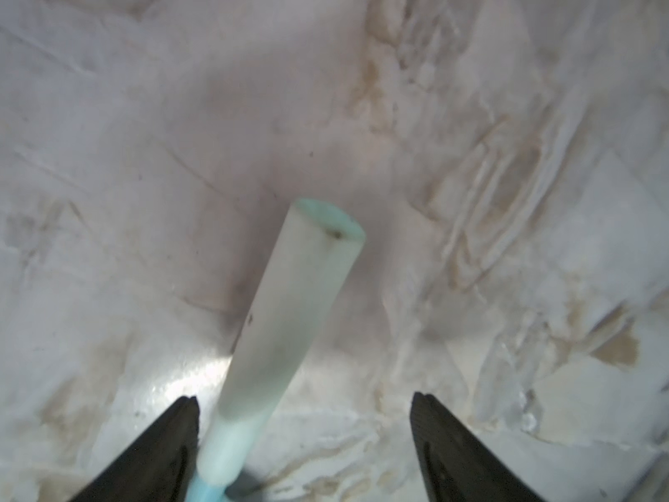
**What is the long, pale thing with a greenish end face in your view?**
It looks like a white cylindrical stick or tube, though its exact identity isn't clear.

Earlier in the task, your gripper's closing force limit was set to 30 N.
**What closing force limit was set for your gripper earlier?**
30 N

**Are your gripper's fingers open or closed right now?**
Open

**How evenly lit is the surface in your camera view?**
It's unevenly lit, with dim areas and a bright patch of glare on the shiny surface.

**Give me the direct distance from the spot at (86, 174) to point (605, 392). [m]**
About 0.222m.

